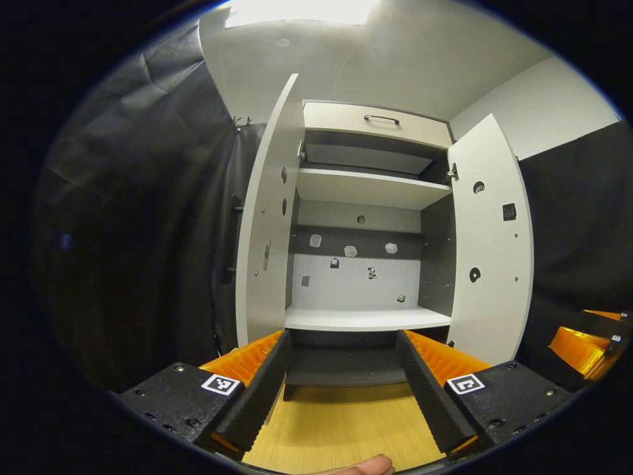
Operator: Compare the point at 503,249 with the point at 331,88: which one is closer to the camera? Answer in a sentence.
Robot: The point at 503,249 is nearer.
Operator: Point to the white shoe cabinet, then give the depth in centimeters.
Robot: 377,125, 52.9 cm
